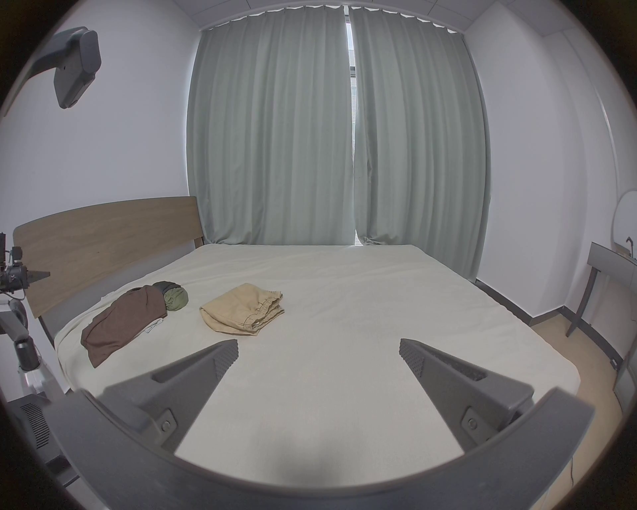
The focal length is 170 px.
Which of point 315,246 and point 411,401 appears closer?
point 411,401

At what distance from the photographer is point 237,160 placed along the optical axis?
1283mm

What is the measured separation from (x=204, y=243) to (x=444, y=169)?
2.276m

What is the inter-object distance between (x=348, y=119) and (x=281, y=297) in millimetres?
1384

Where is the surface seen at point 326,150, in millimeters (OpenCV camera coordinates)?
(65, -828, 1236)

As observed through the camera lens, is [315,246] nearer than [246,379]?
No

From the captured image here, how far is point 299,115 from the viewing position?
113.5cm

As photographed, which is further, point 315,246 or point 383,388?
point 315,246

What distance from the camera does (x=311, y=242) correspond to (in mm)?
1508

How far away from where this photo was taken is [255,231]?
1.484 metres

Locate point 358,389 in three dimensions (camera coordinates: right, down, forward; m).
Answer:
(0.087, 0.285, 0.304)

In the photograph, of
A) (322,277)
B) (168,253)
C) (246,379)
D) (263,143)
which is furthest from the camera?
(263,143)

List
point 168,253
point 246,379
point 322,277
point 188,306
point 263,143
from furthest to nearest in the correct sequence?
1. point 263,143
2. point 168,253
3. point 322,277
4. point 188,306
5. point 246,379

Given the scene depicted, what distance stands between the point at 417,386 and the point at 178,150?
2.099 m

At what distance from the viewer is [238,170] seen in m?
1.316

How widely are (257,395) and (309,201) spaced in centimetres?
132.6

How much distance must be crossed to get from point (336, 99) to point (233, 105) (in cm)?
89.1

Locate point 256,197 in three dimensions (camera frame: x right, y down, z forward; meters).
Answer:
(-0.532, -0.501, 1.393)

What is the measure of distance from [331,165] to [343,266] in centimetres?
82.0

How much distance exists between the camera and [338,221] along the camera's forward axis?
56.05 inches

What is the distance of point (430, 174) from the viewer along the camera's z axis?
3.978 ft

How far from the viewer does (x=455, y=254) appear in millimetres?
1389

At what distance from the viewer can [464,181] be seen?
3.847 feet
